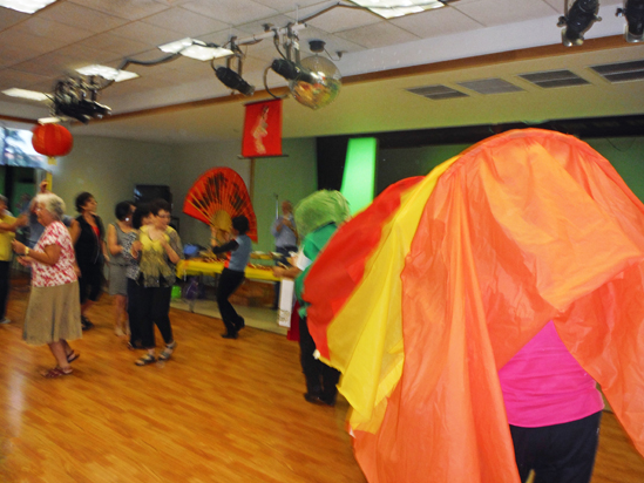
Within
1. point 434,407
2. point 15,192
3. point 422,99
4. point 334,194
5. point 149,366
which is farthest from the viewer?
point 15,192

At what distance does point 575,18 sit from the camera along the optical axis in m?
3.11

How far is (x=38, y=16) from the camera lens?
184 inches

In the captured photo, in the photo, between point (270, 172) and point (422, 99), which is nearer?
point (422, 99)

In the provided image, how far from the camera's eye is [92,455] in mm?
2916

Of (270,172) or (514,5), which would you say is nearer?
(514,5)

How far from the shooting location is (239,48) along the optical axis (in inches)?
200

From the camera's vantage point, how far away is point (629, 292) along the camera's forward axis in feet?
4.36

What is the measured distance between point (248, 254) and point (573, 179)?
4.51m

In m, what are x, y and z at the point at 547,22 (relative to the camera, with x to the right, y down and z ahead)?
(1.70, -1.66, 4.17)

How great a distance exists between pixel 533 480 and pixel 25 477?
2.36 meters

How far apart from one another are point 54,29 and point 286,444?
4.23 m

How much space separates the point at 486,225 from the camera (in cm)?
132

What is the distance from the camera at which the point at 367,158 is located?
28.1 ft

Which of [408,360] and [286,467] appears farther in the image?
[286,467]

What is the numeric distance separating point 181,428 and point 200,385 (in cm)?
84

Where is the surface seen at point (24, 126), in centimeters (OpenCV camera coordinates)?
(-512, -199, 943)

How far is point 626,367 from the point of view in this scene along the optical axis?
1.29m

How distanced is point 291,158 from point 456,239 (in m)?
8.42

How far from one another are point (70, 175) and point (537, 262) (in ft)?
32.9

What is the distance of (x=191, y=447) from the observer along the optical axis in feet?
10.2

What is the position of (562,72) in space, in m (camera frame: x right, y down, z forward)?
(2.00, -1.41, 4.58)

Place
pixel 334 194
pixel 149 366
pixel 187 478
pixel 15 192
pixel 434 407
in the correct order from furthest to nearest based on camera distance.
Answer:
pixel 15 192, pixel 149 366, pixel 334 194, pixel 187 478, pixel 434 407
